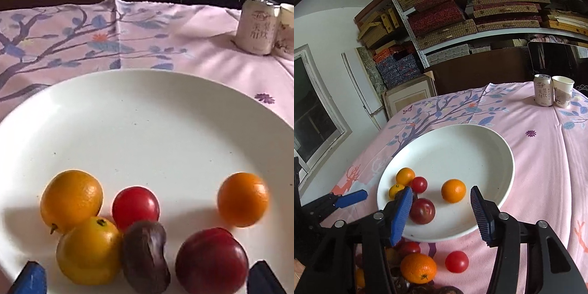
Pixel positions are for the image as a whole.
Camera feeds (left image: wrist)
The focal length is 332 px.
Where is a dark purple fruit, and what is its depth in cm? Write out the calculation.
Location: (145, 257)
Edges: (121, 261), (164, 256)
Size in the image = sqrt((164 - 121)^2 + (261 - 256)^2) = 43 px
Physical size ≈ 2.2 cm
Depth = focal length * physical size / size in the image = 332 * 2.2 / 43 = 17.0 cm
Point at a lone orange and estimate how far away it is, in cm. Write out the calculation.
Location: (243, 198)
Edges: (243, 172), (243, 227)
Size in the image = 227 - 172 = 55 px
Physical size ≈ 3.7 cm
Depth = focal length * physical size / size in the image = 332 * 3.7 / 55 = 22.3 cm
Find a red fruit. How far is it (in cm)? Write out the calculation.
Location: (135, 206)
Edges: (111, 214), (157, 199)
Size in the image = sqrt((157 - 111)^2 + (214 - 199)^2) = 48 px
Physical size ≈ 3.0 cm
Depth = focal length * physical size / size in the image = 332 * 3.0 / 48 = 20.8 cm
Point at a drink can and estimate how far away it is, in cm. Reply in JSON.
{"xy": [258, 25], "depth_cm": 45.8}
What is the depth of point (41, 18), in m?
0.50
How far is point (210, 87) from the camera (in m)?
0.31
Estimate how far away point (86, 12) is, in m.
0.52
